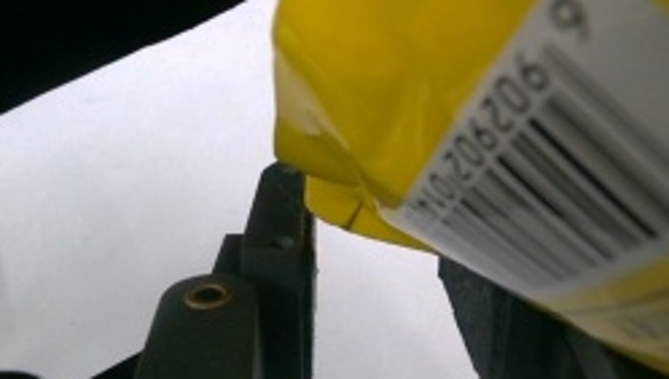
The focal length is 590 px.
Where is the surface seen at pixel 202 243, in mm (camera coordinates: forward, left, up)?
(290, 65, -26)

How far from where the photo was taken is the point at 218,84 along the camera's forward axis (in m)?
0.372

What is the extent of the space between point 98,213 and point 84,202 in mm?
14

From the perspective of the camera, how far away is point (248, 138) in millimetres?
335

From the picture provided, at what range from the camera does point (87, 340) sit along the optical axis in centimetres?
26.4

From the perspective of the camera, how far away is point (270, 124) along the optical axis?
0.339m

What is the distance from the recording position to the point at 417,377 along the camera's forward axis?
0.228 metres

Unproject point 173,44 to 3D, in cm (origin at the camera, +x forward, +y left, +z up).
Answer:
(41.1, 11.4, 10.3)

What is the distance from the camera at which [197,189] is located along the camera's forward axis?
315 millimetres

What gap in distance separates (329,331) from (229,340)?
187 millimetres

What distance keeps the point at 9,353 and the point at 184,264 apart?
0.282 feet

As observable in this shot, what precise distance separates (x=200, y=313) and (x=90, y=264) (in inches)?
9.77

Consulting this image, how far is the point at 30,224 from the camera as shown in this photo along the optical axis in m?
0.318

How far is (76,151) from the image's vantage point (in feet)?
1.149

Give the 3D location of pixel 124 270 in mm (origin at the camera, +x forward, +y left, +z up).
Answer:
(286, 102, -39)

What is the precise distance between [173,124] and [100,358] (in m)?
0.148

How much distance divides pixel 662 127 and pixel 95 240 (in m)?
0.301

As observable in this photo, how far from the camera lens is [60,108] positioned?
1.249 ft
